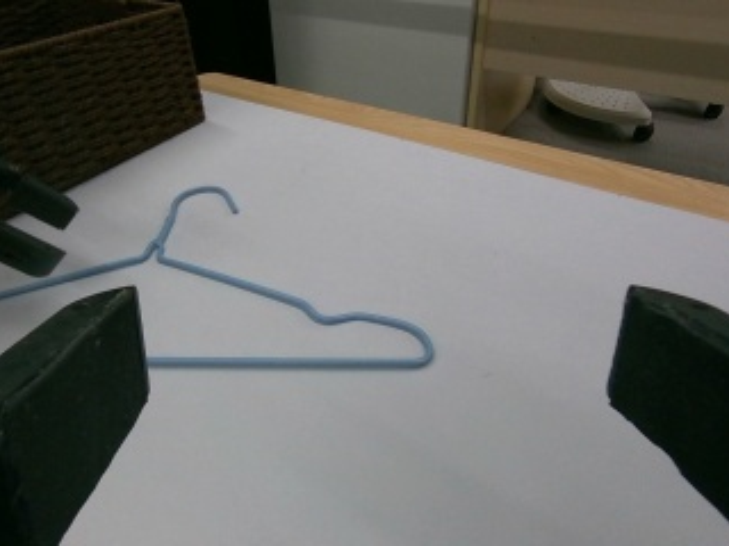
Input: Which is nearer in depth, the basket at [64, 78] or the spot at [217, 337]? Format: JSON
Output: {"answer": "spot at [217, 337]"}
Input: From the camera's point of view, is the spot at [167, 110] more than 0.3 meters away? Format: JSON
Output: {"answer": true}
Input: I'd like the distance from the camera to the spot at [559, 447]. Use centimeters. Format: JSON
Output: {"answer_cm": 23.8}
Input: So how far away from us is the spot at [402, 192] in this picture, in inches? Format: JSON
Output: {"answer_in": 16.4}
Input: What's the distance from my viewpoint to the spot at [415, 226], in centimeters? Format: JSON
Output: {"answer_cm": 37.8}
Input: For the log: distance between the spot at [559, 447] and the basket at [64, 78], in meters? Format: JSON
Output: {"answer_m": 0.457}
